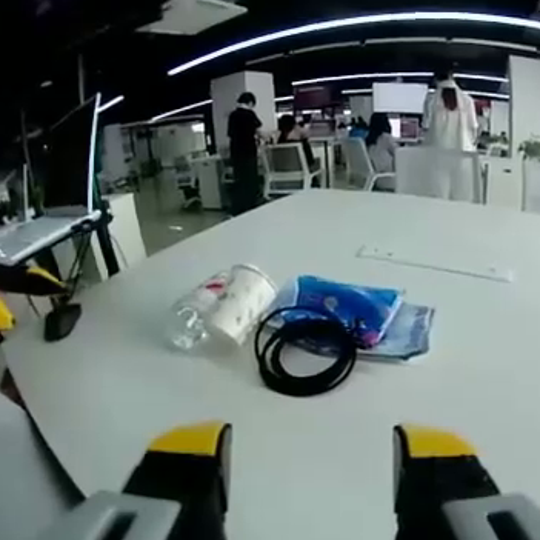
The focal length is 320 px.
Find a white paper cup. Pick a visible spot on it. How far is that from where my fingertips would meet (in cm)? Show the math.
Where the fingertips would meet: at (333, 417), depth ~ 12.8 cm
White paper cup: at (250, 296), depth ~ 36.4 cm
Forward = object depth - fingertip depth = 36.4 - 12.8 = 23.6 cm
Right of the fingertips ~ -7.5 cm
Down from the fingertips ~ -4.3 cm
Straight-line distance = sqrt(forward**2 + right**2 + down**2) = sqrt(23.6**2 + (-7.5)**2 + (-4.3)**2) = 25.1 cm
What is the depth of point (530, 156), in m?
2.618
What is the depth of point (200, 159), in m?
4.006
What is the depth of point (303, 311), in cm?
40.7
